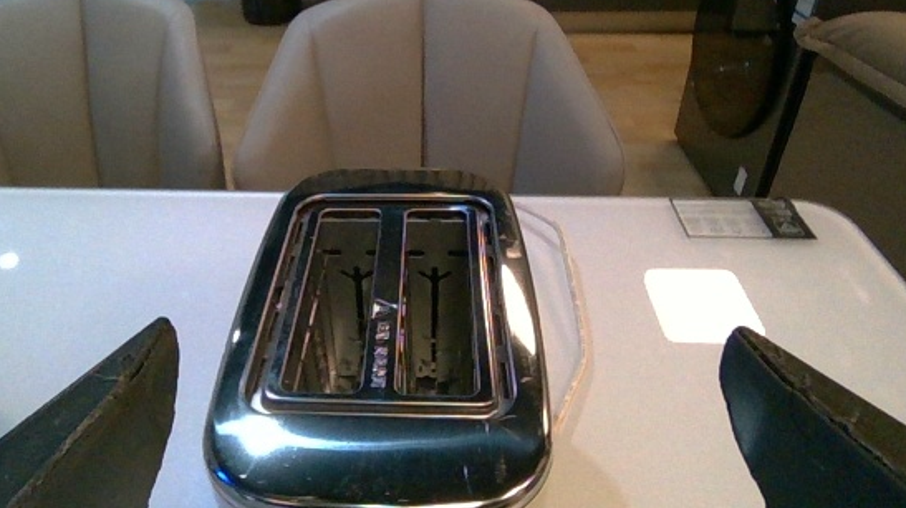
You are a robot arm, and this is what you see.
left/right + up/down from the tool axis to the toaster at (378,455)
A: left 1.5 centimeters and down 15.3 centimeters B: left 1.5 centimeters and up 15.3 centimeters
A
camera to the toaster distance pls
A: 18.2 centimeters B: 26.5 centimeters
B
